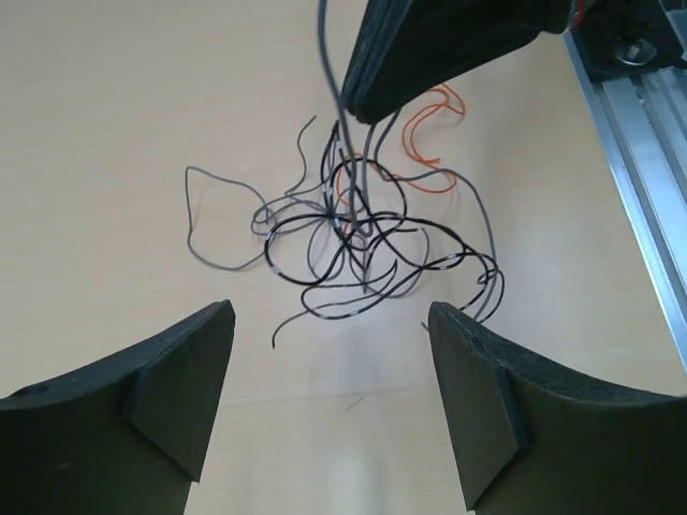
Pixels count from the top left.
### Judging by depth only, is pixel (x=617, y=186) nearer to the viewer than pixel (x=502, y=392)? Write 1 for yes and 0 for no.
0

### Depth comparison between pixel (x=178, y=290) and pixel (x=171, y=403): which is farther? Use a full sentence.
Of pixel (x=178, y=290) and pixel (x=171, y=403), the one with the larger depth is pixel (x=178, y=290).

### depth from camera for pixel (x=491, y=426)
Use a full sentence.
The picture puts pixel (x=491, y=426) at a depth of 3.5 in.

### Distance from camera to pixel (x=250, y=96): does it exceed 40 in? Write 1 for yes and 0 for no.
0

